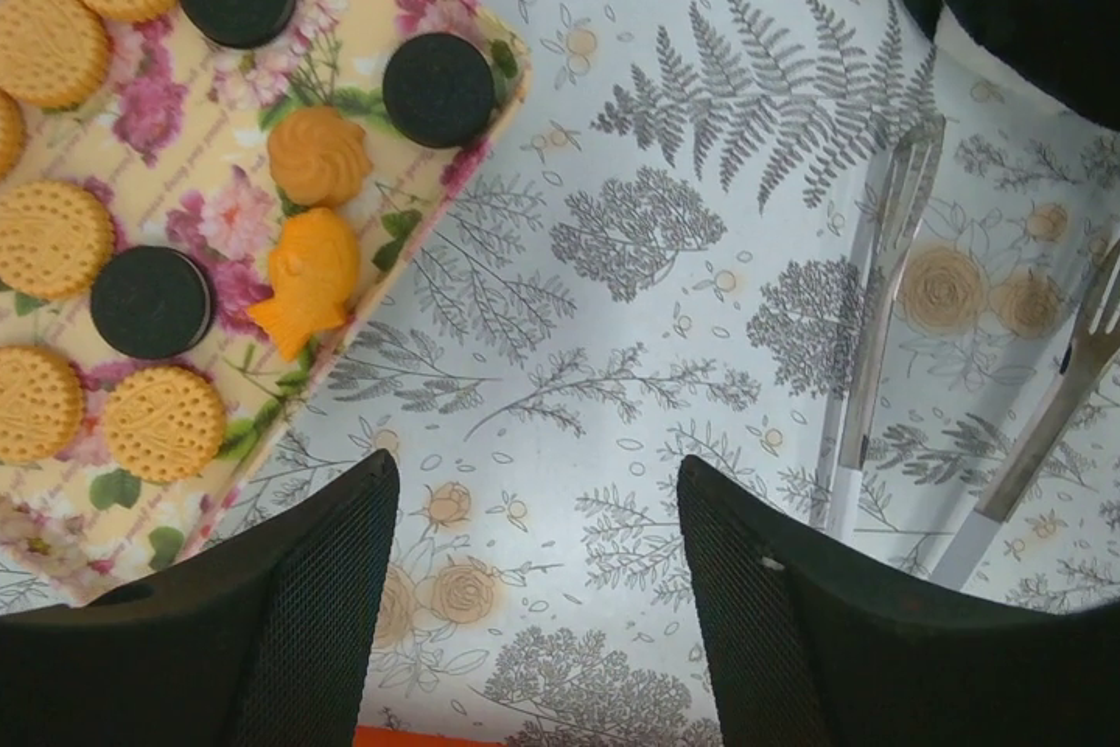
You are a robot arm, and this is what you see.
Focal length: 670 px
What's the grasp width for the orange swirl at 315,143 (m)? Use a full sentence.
To grasp the orange swirl at 315,143, the gripper must open about 0.038 m.
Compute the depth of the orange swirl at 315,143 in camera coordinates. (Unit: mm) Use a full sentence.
Measured from the camera, the orange swirl at 315,143 is 269 mm away.
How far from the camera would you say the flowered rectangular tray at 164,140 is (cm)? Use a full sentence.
The flowered rectangular tray at 164,140 has a depth from the camera of 27.9 cm.
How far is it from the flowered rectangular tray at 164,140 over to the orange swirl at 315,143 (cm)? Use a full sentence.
A string stretched from the flowered rectangular tray at 164,140 to the orange swirl at 315,143 would measure 6.8 cm.
